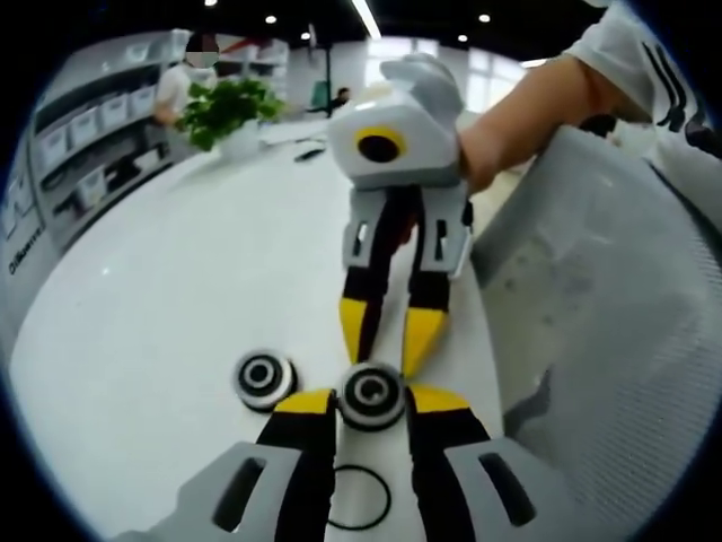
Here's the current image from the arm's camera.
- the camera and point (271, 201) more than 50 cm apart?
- No.
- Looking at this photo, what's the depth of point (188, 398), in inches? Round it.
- ~5 in.
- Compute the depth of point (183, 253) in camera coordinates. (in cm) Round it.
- ~26 cm.
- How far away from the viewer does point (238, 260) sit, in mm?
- ~245 mm.
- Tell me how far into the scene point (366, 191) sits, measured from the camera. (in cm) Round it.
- ~17 cm.
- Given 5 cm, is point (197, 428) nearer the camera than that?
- No.
